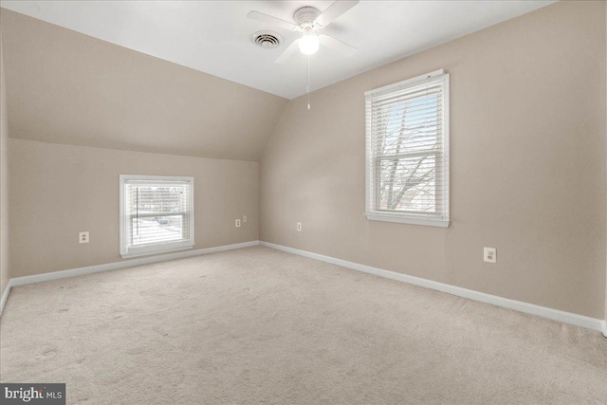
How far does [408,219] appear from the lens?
302 cm

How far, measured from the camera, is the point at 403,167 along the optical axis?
305cm

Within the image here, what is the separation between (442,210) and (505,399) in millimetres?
1703

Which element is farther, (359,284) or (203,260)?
(203,260)

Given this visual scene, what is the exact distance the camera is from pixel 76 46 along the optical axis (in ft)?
8.36

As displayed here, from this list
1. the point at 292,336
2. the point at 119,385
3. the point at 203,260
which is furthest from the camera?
the point at 203,260

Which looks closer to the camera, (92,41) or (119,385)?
(119,385)

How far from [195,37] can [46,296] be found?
2.86 m

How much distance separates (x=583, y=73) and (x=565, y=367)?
204cm

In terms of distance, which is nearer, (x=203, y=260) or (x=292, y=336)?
(x=292, y=336)

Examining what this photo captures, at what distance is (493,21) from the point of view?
2.38 metres

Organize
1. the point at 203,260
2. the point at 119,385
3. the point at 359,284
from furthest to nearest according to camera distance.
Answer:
the point at 203,260, the point at 359,284, the point at 119,385

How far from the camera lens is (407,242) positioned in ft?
10.0

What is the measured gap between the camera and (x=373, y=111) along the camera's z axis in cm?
331

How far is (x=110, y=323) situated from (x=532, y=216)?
11.4 ft

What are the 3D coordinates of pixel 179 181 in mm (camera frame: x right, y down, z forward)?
(-1871, -315, 4188)

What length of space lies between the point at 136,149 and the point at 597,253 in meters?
4.86

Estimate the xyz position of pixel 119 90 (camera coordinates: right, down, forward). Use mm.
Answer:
(-2044, -1240, 3068)

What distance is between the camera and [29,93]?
2754 mm

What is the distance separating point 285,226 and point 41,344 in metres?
3.17

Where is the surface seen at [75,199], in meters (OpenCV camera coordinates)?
(-2.73, -0.03, 3.32)

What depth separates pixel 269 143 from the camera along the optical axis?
483 cm

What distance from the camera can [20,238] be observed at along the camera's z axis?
9.84ft
